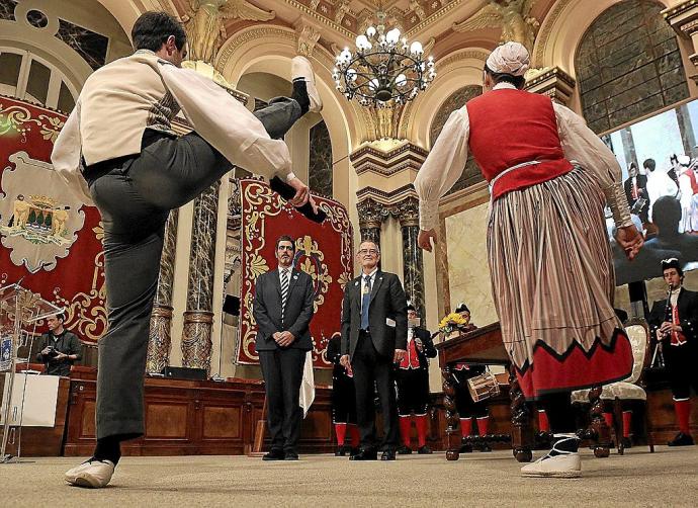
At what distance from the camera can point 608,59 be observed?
7.71 m

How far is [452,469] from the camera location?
2418 millimetres

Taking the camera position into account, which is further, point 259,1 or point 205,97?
point 259,1

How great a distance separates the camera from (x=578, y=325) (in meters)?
1.80

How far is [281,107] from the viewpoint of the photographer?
1.86 metres

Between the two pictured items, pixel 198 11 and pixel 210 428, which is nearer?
pixel 210 428

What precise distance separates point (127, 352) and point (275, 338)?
2.49 metres

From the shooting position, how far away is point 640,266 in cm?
661

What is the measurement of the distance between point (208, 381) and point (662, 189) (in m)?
5.43

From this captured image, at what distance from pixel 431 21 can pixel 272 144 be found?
8499mm

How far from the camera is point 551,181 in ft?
6.43

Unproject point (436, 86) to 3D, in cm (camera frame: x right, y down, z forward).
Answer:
(144, -276, 955)

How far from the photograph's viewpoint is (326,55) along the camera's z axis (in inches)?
372

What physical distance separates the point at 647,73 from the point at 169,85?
723 cm

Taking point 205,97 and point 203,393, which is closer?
point 205,97

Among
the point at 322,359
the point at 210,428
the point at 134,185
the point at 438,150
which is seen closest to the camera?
the point at 134,185

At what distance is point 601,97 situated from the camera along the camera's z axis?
25.1 ft

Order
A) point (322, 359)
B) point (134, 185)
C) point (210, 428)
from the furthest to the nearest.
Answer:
point (322, 359)
point (210, 428)
point (134, 185)

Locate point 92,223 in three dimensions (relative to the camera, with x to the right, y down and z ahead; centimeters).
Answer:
(-293, -35, 663)

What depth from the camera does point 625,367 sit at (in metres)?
1.77

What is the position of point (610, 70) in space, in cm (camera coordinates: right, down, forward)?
(346, -243, 766)

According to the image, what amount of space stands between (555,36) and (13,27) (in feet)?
24.3

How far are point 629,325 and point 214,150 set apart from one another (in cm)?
350
